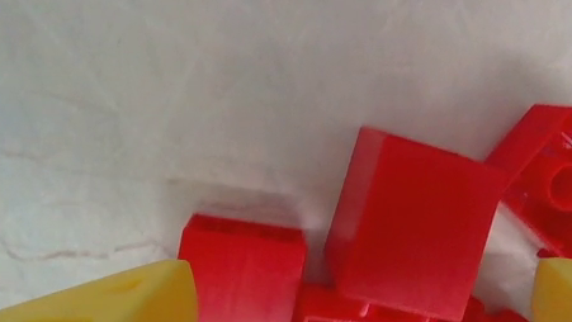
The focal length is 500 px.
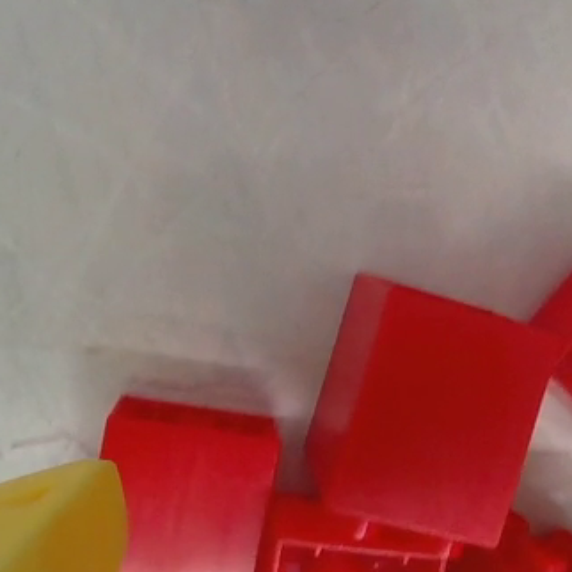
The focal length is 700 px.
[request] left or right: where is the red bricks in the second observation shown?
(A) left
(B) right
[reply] B
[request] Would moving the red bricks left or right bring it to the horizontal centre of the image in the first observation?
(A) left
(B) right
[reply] A
